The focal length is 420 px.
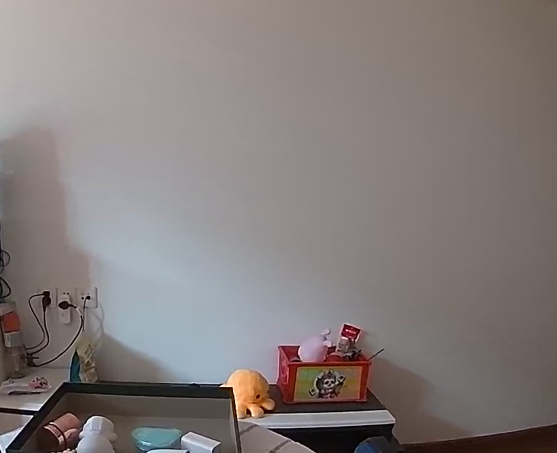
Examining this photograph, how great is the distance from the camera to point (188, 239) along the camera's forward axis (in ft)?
5.22

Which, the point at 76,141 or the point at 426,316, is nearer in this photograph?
the point at 76,141

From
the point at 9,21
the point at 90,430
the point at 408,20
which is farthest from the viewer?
the point at 408,20

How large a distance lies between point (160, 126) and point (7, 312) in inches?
37.97

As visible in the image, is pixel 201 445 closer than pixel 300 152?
Yes

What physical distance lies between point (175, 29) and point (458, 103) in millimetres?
1310

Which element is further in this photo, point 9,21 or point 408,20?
point 408,20

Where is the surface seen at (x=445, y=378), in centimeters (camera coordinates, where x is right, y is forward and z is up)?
(82.3, 178.1, -65.1)

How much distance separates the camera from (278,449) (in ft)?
1.73

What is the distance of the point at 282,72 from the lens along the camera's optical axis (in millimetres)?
1701

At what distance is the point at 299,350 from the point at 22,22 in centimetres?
187.9

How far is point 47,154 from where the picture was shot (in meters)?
1.51

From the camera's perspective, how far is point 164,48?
5.314 ft

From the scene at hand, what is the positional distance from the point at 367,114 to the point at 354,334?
0.92 metres

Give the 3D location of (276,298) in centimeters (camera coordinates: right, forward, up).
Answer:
(-0.8, 164.2, -28.3)

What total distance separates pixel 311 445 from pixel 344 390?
260 mm

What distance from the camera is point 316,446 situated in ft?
4.20

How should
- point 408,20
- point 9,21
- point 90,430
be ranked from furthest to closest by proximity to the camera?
point 408,20 → point 9,21 → point 90,430

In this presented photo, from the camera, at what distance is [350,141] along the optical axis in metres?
1.74

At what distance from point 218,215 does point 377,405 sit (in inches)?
37.24

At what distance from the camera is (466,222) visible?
182.3cm

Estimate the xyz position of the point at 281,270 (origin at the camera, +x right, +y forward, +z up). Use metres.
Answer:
(0.012, 1.652, -0.171)

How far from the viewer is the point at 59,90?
5.026 feet
